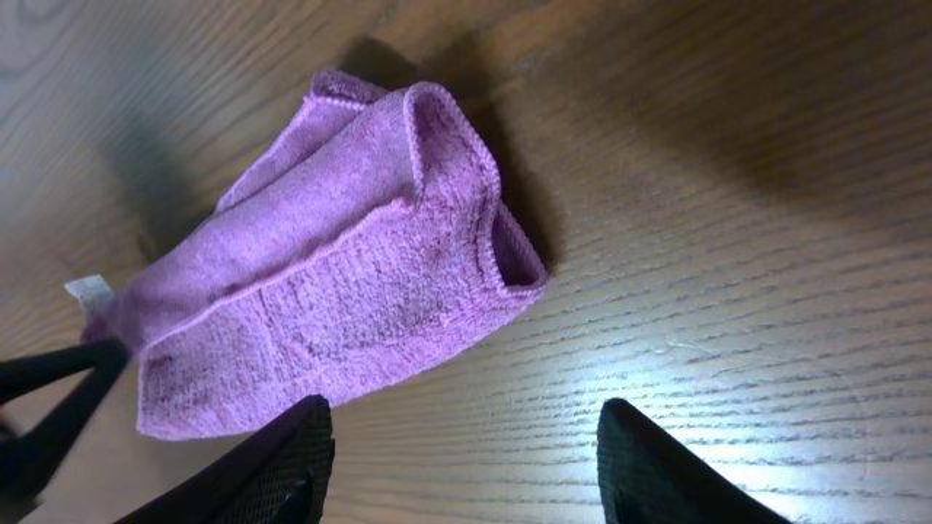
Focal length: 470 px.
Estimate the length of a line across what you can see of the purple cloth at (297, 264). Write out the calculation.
Real size ~ 12.4 cm
Opposite edges: (244, 174), (373, 390)
Size in the image = sqrt((373 - 244)**2 + (390 - 174)**2) = 252 px
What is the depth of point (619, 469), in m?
0.083
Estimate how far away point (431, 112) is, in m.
0.165
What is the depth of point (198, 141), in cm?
27.3
